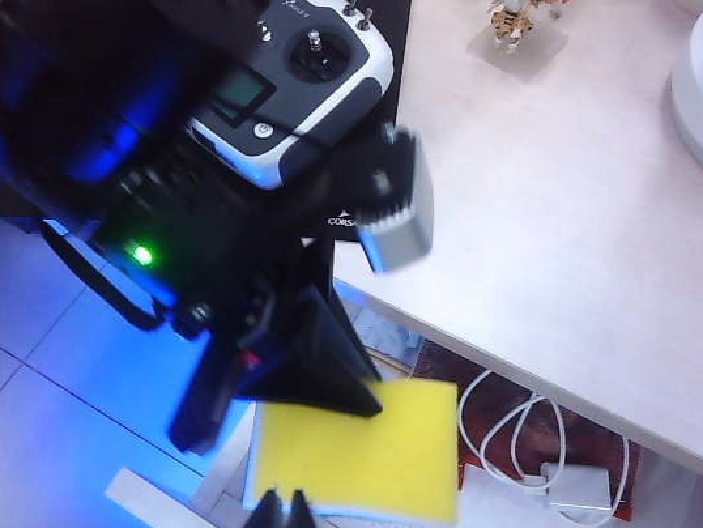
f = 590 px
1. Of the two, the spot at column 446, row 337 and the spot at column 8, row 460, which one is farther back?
the spot at column 8, row 460
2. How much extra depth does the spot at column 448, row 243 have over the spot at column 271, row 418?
5.2 in
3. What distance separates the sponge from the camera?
11.5 in
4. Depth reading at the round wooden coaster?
not in frame
